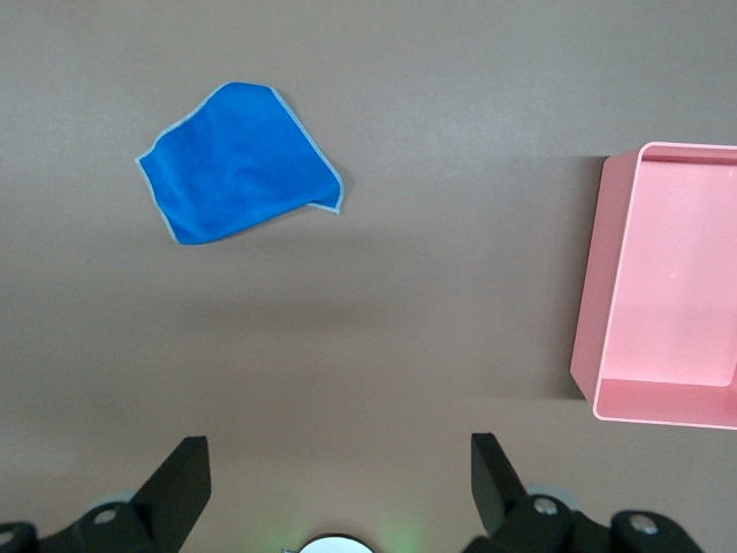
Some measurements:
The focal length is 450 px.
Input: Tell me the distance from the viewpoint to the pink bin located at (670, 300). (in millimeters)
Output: About 591 mm
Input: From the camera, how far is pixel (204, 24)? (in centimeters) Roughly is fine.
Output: About 55 cm
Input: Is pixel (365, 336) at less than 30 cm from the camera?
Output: No
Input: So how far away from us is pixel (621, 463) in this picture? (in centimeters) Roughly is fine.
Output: About 65 cm
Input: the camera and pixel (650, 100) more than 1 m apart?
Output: No
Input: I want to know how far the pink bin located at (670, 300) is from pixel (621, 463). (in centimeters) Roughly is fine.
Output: About 25 cm
